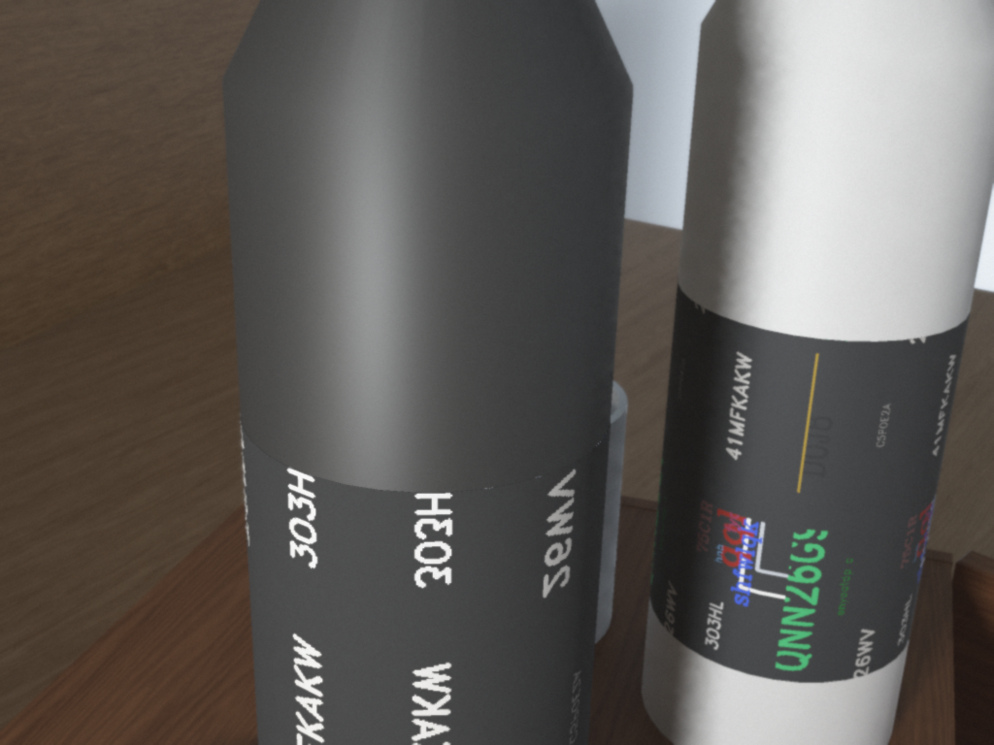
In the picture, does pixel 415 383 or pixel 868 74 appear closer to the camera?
pixel 415 383

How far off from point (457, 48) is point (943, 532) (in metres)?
2.96

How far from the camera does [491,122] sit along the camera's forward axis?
0.773ft

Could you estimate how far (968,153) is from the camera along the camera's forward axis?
0.34 m

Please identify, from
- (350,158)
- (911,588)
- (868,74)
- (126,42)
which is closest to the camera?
(350,158)

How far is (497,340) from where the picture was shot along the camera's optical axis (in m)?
0.25

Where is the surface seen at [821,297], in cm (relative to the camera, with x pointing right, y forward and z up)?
(8.9, 34.8, 2.1)

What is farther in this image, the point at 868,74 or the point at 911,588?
the point at 911,588

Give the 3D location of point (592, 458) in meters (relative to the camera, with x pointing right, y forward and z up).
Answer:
(0.022, 0.285, -0.019)

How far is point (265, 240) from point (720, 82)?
0.503 feet

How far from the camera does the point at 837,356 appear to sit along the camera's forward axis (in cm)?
35.4

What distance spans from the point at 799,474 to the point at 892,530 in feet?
0.12

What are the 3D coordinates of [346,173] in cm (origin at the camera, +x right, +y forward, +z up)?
(-2.9, 23.9, 3.8)

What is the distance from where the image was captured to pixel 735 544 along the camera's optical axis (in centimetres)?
38.6

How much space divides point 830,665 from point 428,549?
0.18 metres

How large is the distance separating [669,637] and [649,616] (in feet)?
0.06

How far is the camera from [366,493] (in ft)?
0.87

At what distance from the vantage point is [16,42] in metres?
3.66

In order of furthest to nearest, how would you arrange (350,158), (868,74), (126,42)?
(126,42)
(868,74)
(350,158)

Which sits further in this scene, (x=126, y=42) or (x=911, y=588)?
(x=126, y=42)

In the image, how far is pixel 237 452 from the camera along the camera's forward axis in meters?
3.24

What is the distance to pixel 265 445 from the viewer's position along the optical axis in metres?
0.28

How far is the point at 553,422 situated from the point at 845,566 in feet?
0.50
